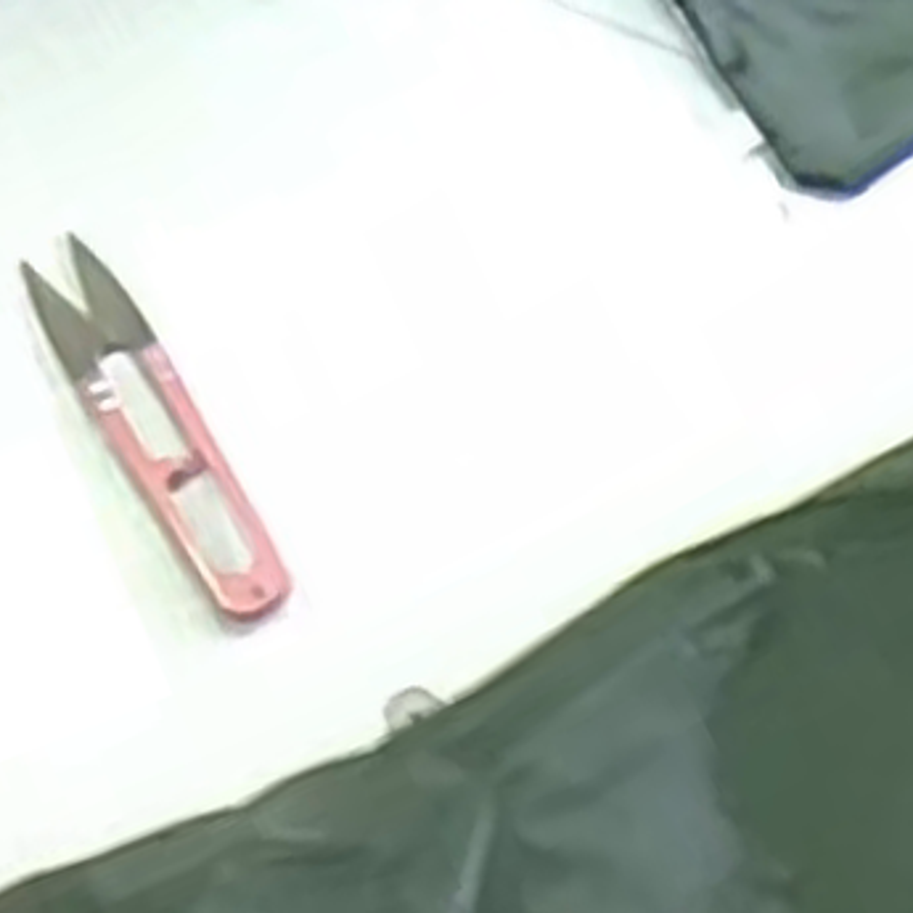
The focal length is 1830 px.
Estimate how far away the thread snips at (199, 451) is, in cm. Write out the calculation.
Edges: (64, 239), (279, 607)
Real size ≈ 9.9 cm
Apparent size = √((279 − 64)² + (607 − 239)²) = 426 px
Depth = focal length × real size ÷ apparent size = 1830 × 9.9 ÷ 426 = 42.5 cm
